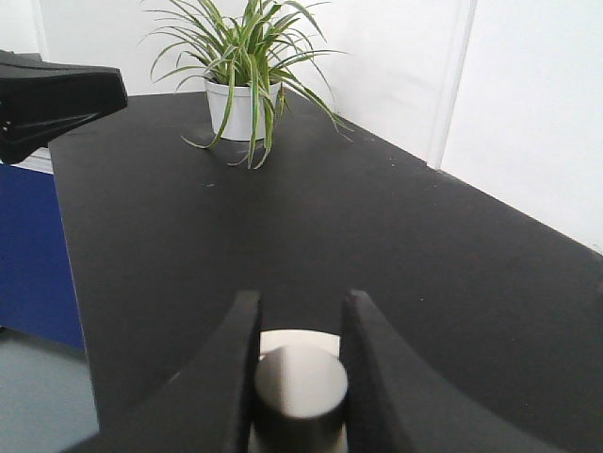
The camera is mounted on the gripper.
The estimated depth of the knob at (301, 382) from the camera is 0.099 metres.
Seen from the camera, the potted spider plant at (240, 85) lies further off than the spot at pixel (557, 358) by about 0.459 metres.
The scene depth at the spot at pixel (301, 40) is 1.310 metres.
The distance separating the potted spider plant at (240, 85) and the knob at (301, 382) is roughly 0.972 metres.
